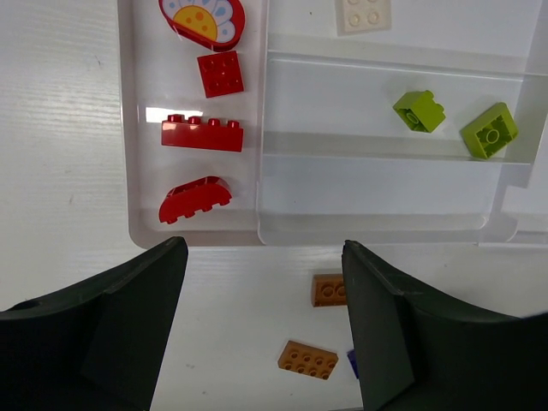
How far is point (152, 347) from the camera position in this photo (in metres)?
0.113

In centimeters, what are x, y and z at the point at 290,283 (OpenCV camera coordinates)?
(1.8, 7.9, 35.5)

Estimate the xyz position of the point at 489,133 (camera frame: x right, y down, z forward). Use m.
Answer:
(0.209, -0.073, 0.323)

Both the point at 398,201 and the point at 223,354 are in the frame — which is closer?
the point at 398,201

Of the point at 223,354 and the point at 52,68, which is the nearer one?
the point at 52,68

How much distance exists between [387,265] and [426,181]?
266 mm

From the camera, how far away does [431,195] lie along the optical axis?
0.348 meters

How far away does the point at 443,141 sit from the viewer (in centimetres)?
33.2

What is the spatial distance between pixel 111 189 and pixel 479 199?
1.221ft

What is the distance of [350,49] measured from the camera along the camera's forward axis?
293 mm

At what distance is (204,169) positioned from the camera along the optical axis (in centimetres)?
30.4

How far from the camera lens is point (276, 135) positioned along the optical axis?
0.304 meters

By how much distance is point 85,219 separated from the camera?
30.1 centimetres

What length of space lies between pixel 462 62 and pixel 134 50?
29.4 cm

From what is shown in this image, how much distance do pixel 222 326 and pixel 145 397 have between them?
0.846ft

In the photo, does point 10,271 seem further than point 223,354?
No

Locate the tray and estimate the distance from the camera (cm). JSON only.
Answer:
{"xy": [378, 187], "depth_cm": 33.6}

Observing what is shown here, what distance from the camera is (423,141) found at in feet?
1.079
